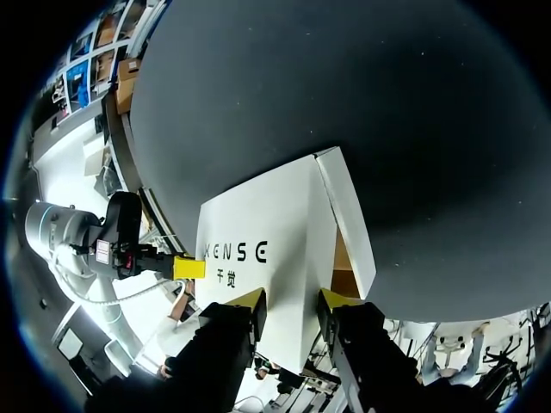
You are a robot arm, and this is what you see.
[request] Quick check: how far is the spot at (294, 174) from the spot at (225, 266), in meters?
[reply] About 0.13 m apart.
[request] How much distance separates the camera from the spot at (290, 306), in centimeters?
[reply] It's 11 cm away.
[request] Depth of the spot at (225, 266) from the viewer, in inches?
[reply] That's 7 in.
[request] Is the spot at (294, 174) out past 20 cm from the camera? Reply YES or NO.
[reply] NO
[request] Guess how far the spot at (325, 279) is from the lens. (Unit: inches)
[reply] I'd estimate 5 in.
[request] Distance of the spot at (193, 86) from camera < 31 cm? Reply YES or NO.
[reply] YES
